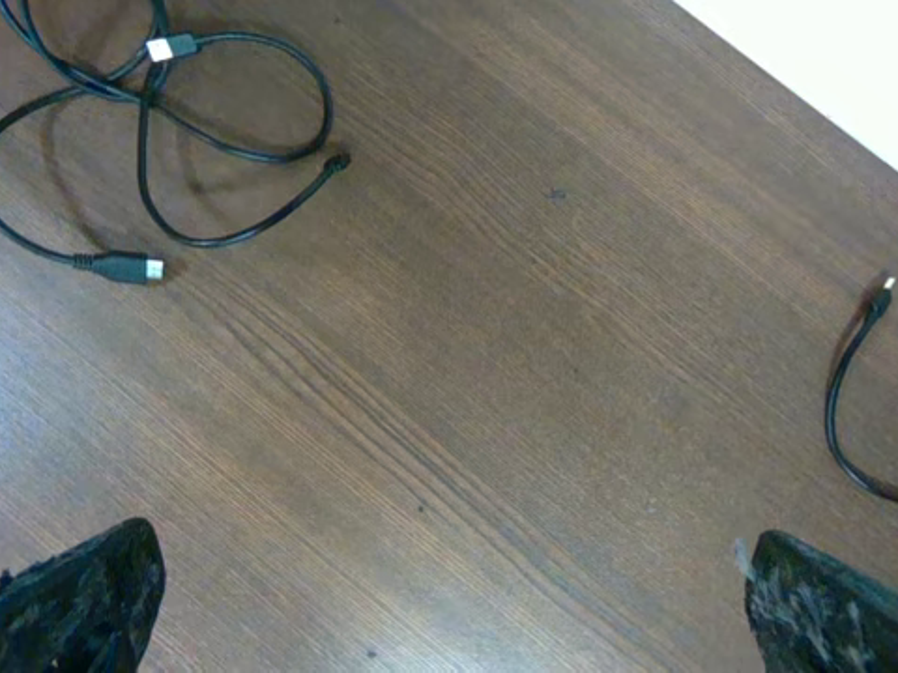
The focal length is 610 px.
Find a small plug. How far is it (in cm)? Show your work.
Pixel: (126, 268)
Opposite edges: (73, 263), (163, 270)
Size in pixels = sqrt((163 - 73)^2 + (270 - 263)^2) = 90 px
Actual size: about 5.9 cm
Depth = focal length * actual size / size in pixels = 610 * 5.9 / 90 = 40.0 cm
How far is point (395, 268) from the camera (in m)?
0.428
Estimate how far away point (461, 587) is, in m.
0.398
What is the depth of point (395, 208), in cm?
43.5
